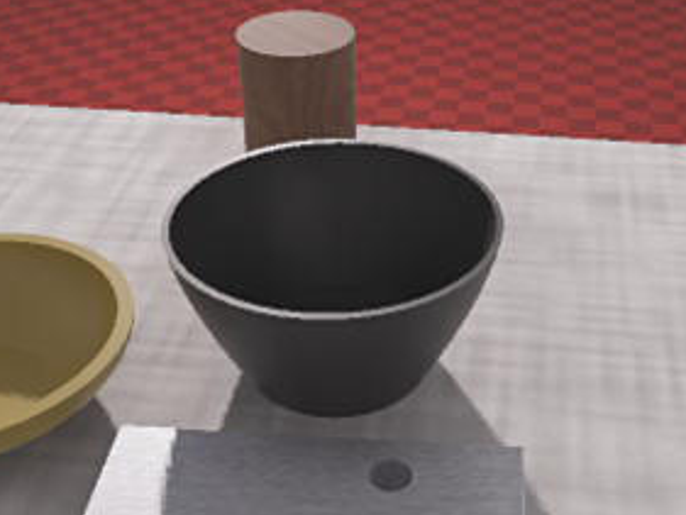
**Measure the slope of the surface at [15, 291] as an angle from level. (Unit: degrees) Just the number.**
42

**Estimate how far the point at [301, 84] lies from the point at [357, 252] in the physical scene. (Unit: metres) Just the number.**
0.077

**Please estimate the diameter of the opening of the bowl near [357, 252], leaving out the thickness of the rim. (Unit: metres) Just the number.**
0.080

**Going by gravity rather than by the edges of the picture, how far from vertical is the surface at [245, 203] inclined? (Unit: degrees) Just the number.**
19

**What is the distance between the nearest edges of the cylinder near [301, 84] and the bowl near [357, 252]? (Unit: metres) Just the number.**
0.061

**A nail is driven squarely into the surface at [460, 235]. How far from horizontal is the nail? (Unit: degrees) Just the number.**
20

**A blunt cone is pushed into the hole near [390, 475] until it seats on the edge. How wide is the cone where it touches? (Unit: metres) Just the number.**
0.010

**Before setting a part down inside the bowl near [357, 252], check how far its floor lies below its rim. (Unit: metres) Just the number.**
0.038

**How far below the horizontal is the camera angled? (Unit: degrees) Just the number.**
33

